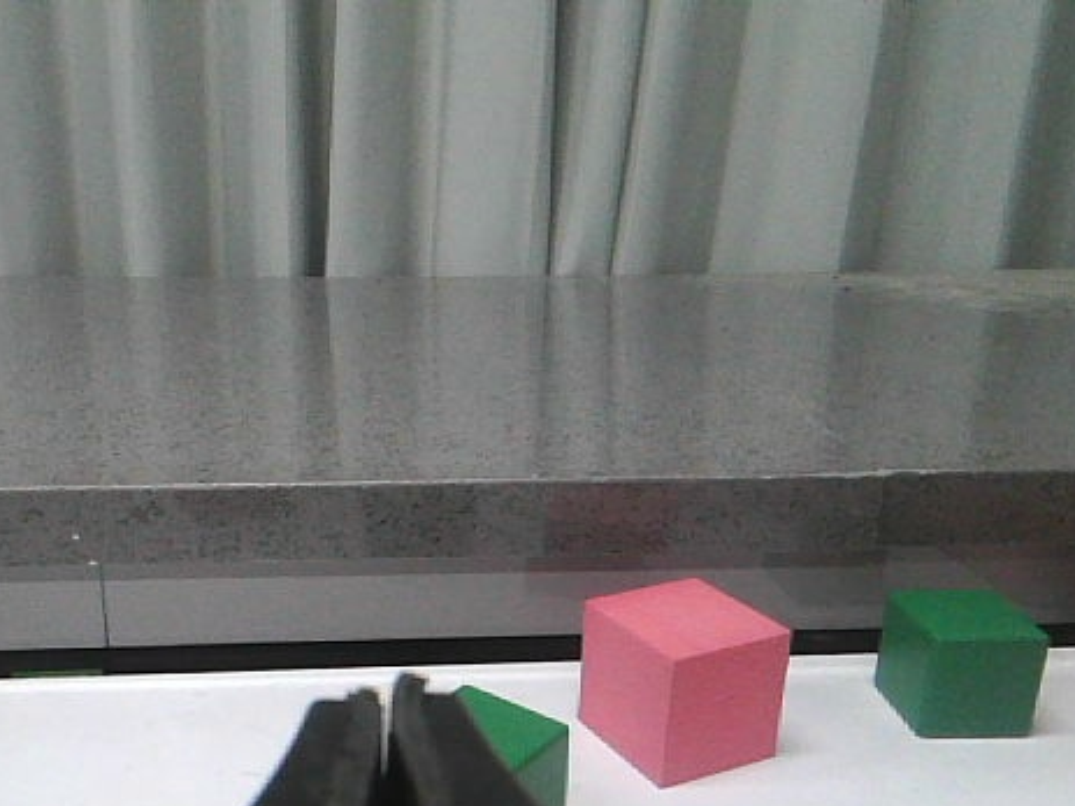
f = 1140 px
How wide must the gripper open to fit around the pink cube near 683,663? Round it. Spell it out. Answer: eight centimetres
